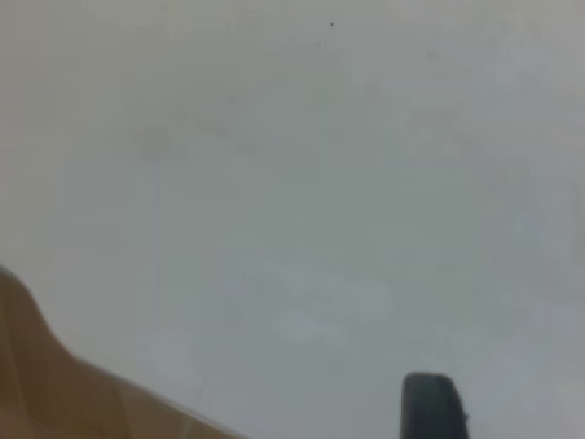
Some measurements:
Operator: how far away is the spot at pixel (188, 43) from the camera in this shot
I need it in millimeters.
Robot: roughly 487 mm
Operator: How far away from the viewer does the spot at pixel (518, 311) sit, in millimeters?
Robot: roughly 433 mm
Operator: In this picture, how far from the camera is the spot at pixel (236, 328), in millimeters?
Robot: roughly 419 mm
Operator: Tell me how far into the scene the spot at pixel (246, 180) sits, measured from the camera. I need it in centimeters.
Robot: roughly 45.4 cm
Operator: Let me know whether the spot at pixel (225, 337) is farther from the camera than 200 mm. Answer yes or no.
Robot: yes
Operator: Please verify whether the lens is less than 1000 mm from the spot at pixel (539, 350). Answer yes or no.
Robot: yes
